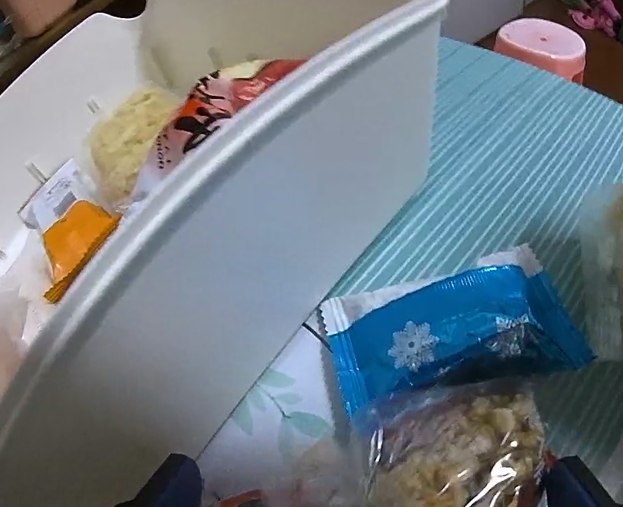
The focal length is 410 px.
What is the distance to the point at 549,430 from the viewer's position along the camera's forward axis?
10.4cm

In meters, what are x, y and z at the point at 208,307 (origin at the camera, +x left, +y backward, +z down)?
(0.025, -0.095, 0.012)

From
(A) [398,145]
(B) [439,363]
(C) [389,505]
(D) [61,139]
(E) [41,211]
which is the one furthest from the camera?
(D) [61,139]

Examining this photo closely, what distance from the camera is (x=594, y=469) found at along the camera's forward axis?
0.092 m

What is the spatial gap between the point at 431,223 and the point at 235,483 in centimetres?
12.1

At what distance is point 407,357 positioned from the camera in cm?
11.0

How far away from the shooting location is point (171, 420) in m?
0.103

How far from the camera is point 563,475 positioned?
0.074m

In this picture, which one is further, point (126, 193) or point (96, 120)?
point (96, 120)

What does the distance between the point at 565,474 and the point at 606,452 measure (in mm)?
39

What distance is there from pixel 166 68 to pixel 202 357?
0.242 meters

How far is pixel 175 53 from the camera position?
0.810 ft

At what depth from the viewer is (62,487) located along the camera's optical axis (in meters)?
0.074

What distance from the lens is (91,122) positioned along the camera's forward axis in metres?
0.254

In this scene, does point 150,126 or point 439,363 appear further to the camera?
point 150,126

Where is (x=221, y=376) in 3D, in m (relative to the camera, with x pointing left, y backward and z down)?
(0.027, -0.115, 0.035)

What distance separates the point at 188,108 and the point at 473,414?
13.9cm

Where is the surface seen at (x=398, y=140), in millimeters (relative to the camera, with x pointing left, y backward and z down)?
(-26, -127, -37)

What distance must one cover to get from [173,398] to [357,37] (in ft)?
0.325

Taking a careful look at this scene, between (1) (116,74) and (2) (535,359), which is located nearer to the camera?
(2) (535,359)

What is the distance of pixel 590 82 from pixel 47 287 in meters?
1.646

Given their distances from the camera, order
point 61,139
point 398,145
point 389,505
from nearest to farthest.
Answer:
point 389,505 < point 398,145 < point 61,139

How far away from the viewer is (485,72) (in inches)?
8.23
